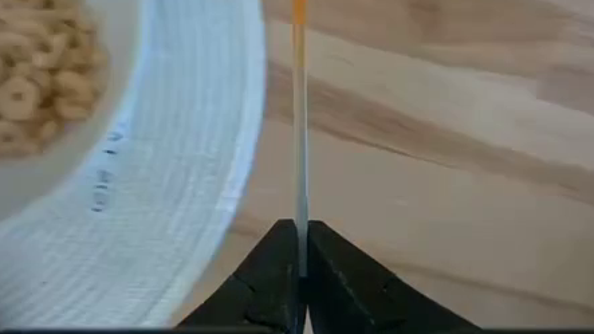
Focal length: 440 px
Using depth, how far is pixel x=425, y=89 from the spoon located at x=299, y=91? 5.9 centimetres
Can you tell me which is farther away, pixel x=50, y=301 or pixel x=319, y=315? pixel x=50, y=301
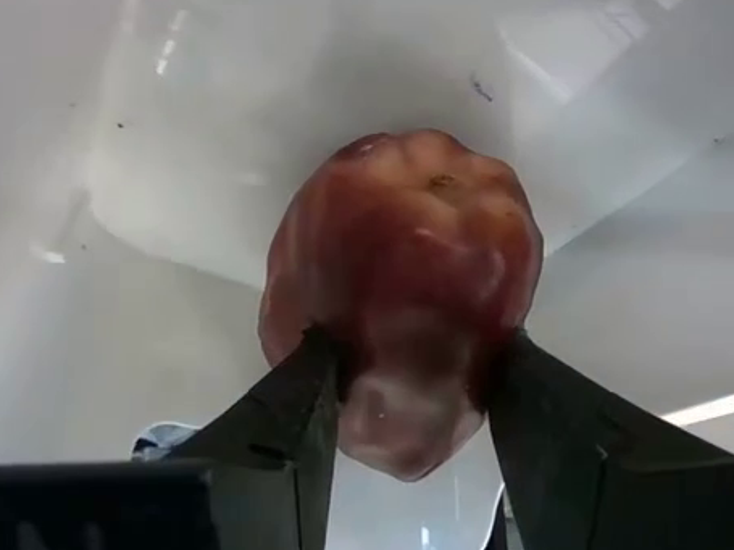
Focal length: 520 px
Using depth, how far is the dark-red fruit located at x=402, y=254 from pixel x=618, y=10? 6.6 centimetres
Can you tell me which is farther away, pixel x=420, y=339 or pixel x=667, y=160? pixel x=667, y=160
